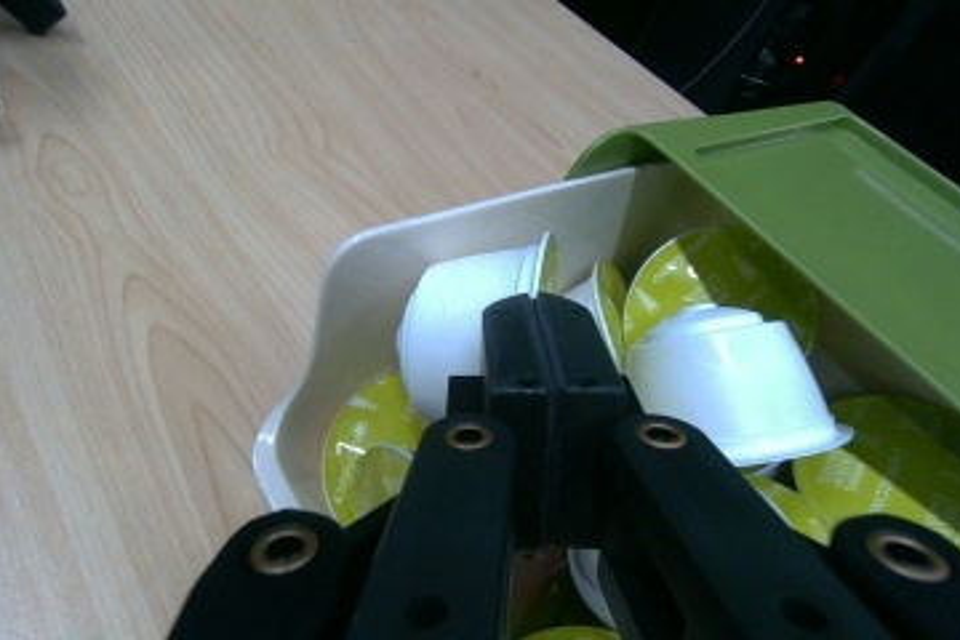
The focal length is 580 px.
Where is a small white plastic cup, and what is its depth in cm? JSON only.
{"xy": [721, 374], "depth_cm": 12.5}
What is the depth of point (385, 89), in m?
0.379
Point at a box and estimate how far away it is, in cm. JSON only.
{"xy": [921, 268], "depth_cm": 15.4}
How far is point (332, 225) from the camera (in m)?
0.283
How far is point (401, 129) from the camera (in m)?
0.354
